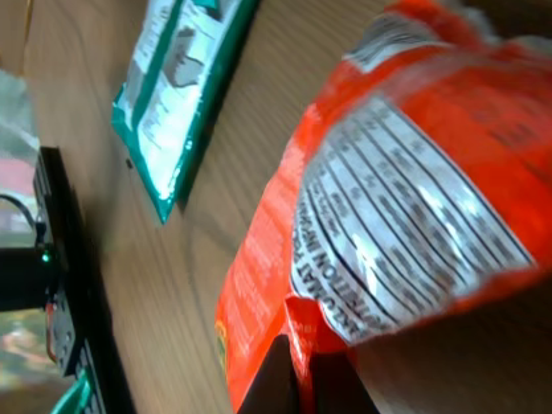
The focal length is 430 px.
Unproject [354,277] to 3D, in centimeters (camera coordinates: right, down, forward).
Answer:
(1.3, 1.1, 6.9)

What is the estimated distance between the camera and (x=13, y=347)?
4.358ft

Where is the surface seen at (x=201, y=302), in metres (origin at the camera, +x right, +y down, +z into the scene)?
(-0.044, 0.057, 0.257)

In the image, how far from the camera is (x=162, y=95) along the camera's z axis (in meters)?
0.269

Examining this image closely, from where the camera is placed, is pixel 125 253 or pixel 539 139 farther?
pixel 125 253

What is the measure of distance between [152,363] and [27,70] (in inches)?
27.44

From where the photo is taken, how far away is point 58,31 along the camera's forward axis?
59.6 centimetres

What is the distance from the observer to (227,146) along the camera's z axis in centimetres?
24.2

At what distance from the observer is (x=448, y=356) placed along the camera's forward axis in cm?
13.3

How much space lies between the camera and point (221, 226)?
0.243 m

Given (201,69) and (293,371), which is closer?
(293,371)

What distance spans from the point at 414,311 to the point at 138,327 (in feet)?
1.007

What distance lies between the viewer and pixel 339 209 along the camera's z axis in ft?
0.239

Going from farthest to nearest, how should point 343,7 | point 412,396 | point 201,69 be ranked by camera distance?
point 201,69, point 343,7, point 412,396

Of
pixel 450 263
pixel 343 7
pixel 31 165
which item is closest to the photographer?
pixel 450 263

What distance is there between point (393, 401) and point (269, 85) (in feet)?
0.495

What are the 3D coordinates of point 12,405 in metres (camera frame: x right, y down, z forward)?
(-0.824, 0.623, 1.364)

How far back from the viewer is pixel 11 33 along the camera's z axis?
2.580 ft

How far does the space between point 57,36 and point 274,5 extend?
20.03 inches

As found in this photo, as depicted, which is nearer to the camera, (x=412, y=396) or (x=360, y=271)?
(x=360, y=271)

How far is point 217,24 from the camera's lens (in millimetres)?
227

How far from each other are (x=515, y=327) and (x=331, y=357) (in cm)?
7.0

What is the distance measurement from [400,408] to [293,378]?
9.5cm
